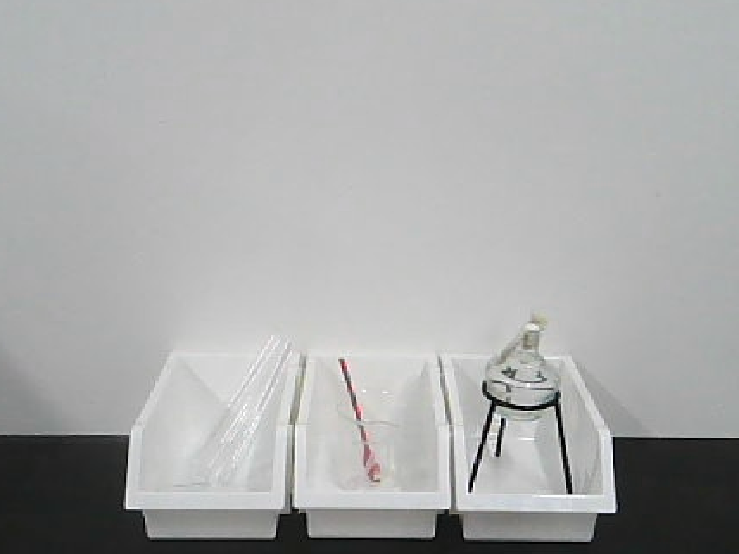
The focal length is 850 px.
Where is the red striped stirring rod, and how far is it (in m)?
(373, 468), 0.963 m
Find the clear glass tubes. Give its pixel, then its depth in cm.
(247, 416), 99.5 cm
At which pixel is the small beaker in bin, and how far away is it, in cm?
(353, 472), 97.1 cm
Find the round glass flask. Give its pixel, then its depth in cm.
(522, 384), 91.5 cm
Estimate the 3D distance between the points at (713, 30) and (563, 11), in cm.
15.6
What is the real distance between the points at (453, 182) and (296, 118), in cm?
18.2
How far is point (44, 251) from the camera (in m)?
0.968
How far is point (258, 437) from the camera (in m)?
1.023
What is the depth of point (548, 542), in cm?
85.7
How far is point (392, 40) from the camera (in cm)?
87.0
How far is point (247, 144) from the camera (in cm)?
91.3
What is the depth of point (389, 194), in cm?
93.6
